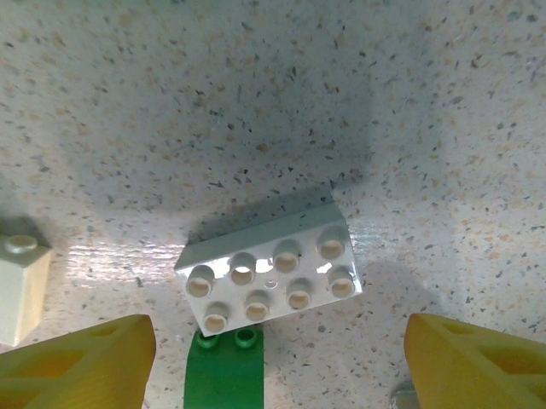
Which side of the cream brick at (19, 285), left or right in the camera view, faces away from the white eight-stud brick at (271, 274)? Left
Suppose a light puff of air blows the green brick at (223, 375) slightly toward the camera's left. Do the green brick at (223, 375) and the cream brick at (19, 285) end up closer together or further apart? Closer together
